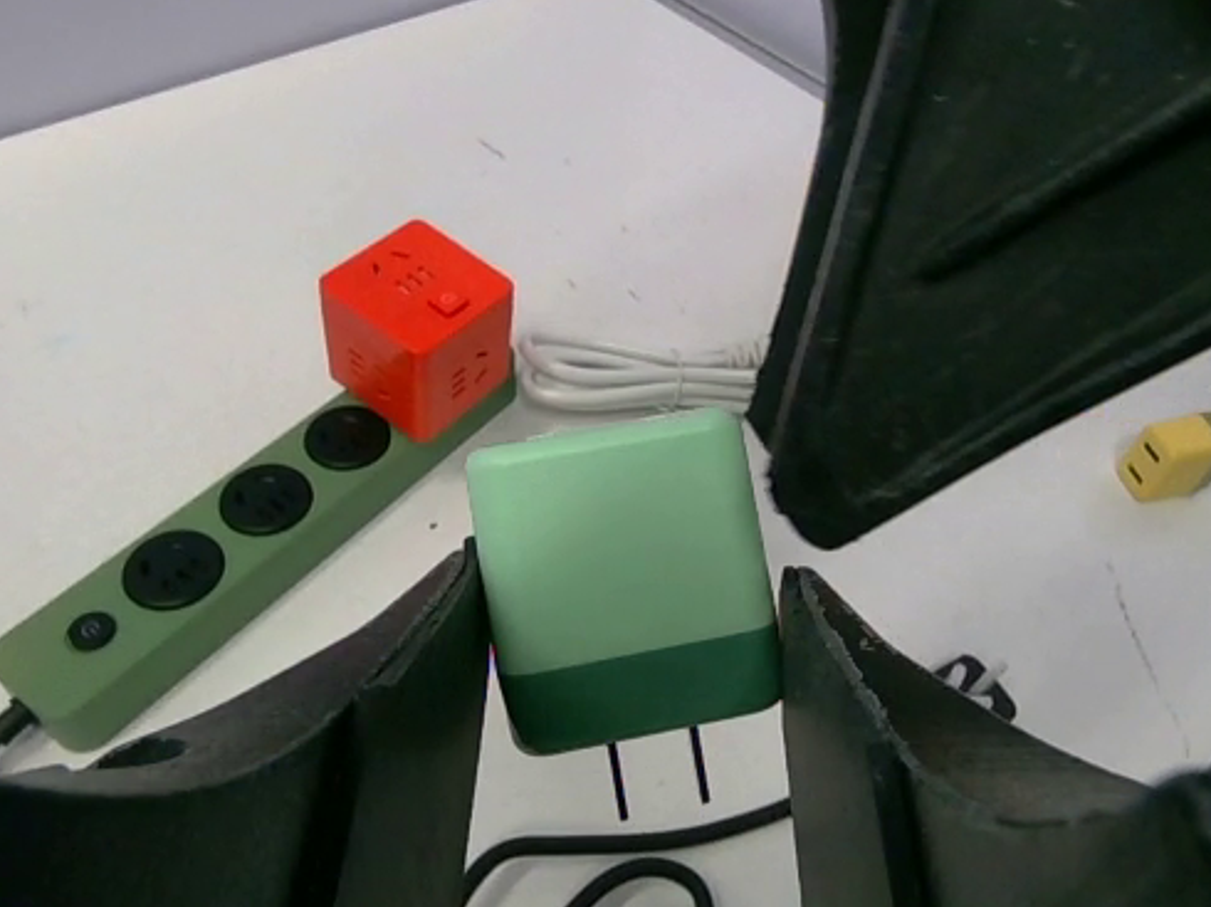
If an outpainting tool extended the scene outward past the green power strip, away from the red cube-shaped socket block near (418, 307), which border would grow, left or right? left
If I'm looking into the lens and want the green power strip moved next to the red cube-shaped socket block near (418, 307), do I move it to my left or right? left
